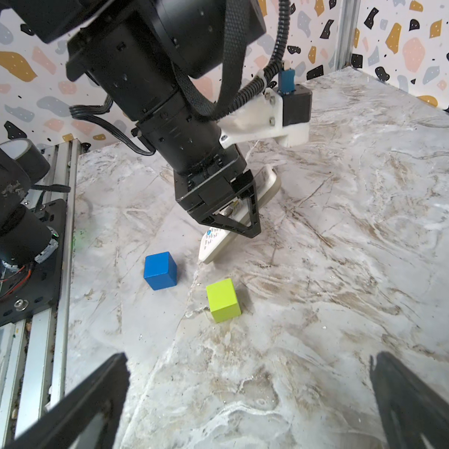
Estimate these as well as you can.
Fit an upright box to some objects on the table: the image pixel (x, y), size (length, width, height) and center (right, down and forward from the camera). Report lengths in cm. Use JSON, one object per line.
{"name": "green cube", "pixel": [223, 305], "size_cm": [3.1, 3.0, 3.0], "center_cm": [0.0, 8.1, 28.4]}
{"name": "blue cube", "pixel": [160, 270], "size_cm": [3.1, 2.9, 3.0], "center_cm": [-7.6, 5.6, 32.5]}

